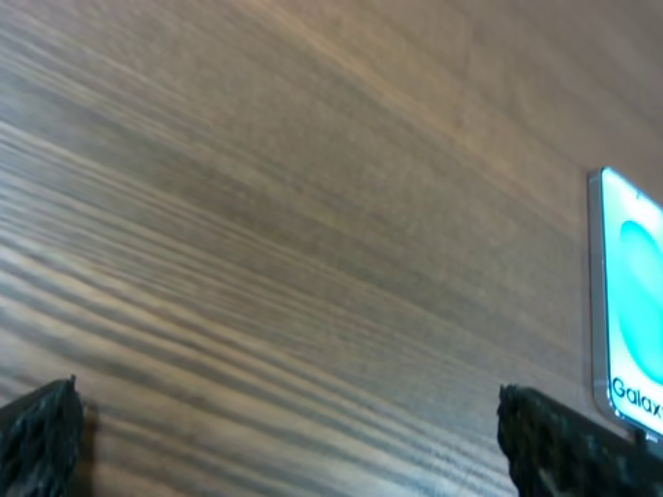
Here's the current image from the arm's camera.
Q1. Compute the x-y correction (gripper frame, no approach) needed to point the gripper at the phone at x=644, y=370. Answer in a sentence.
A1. To line the gripper up with the phone at x=644, y=370 in its own frame, it should move 16.8 cm right and 7.5 cm down.

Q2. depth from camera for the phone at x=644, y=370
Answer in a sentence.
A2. In this image, the depth of the phone at x=644, y=370 is roughly 21.5 cm.

